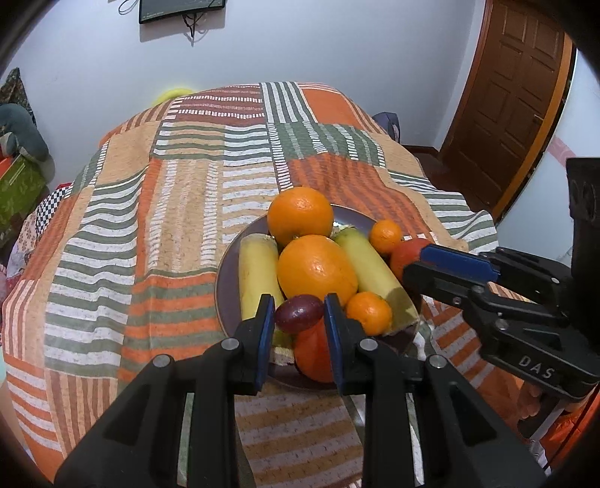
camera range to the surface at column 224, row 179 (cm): 30
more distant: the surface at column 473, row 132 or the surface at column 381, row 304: surface at column 473, row 132
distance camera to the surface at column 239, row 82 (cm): 94
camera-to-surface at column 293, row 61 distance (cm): 94
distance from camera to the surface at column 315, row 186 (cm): 30
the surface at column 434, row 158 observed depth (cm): 183
